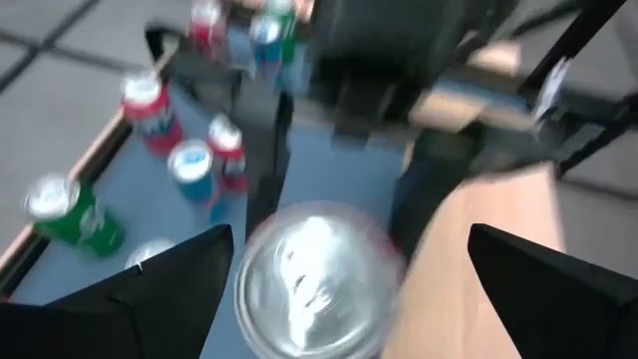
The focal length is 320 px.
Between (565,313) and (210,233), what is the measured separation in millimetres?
92

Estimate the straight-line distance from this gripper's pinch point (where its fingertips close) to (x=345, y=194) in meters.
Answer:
0.45

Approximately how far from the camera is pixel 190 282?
7.9 cm

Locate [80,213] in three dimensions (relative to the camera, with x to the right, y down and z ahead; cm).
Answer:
(-28.3, 3.7, 37.2)

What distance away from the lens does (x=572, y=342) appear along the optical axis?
0.07m

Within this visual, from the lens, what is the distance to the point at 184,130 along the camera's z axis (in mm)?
574

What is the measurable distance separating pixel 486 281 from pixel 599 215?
1873 mm

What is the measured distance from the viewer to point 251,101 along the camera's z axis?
0.16 meters

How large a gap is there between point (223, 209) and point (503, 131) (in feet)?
1.42

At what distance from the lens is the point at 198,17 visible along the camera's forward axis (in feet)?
1.75

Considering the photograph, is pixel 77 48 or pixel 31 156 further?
pixel 77 48

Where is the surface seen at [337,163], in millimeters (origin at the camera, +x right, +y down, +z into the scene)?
(27, -35, 586)

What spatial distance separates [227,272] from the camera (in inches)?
4.01

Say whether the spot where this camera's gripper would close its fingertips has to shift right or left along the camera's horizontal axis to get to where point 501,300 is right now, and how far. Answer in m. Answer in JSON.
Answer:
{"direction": "right", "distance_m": 0.041}

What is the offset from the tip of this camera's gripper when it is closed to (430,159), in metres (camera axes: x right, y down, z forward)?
(0.043, -0.030, 0.050)

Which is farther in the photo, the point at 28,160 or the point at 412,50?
the point at 28,160

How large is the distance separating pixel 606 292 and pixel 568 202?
1.82 metres

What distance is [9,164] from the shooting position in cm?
135.8

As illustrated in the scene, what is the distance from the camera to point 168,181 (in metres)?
0.52

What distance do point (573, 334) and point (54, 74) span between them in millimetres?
2182

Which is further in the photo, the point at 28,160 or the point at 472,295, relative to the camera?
the point at 28,160

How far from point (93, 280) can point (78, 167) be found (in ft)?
0.60

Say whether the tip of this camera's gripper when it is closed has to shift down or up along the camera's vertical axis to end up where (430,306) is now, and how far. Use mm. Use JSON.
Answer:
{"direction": "down", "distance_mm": 109}

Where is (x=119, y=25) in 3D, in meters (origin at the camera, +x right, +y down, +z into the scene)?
(-1.183, -0.912, 1.854)

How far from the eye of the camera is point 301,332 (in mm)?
114

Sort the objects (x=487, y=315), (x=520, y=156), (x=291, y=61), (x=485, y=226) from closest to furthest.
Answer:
1. (x=485, y=226)
2. (x=520, y=156)
3. (x=487, y=315)
4. (x=291, y=61)

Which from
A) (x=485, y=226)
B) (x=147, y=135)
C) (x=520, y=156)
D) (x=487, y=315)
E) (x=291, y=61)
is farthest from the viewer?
(x=291, y=61)
